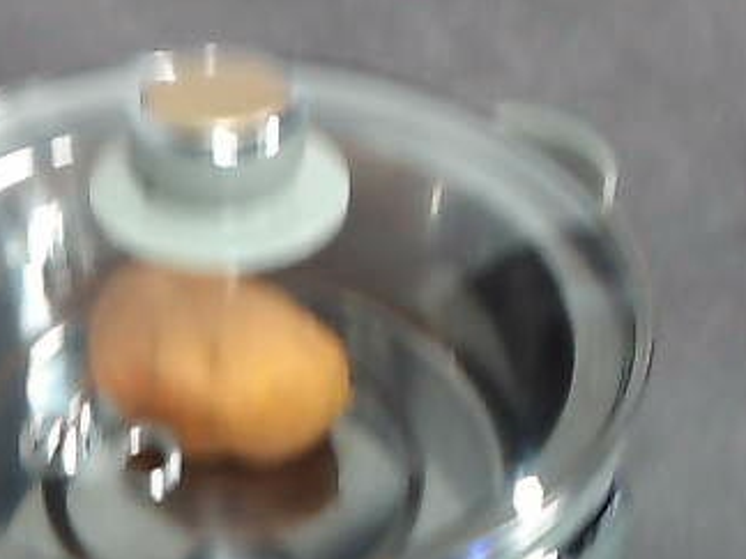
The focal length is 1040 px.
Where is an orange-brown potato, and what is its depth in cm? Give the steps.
Pixel: (219, 362)
Edge pixels: (88, 350), (351, 385)
Size in pixels = √((351 − 88)² + (385 − 350)²) = 265 px
Physical size ≈ 9.0 cm
Depth = focal length × physical size ÷ size in pixels = 1040 × 9.0 ÷ 265 = 35.3 cm
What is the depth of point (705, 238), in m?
0.52
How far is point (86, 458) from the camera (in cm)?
37.0
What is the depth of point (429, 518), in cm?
36.6
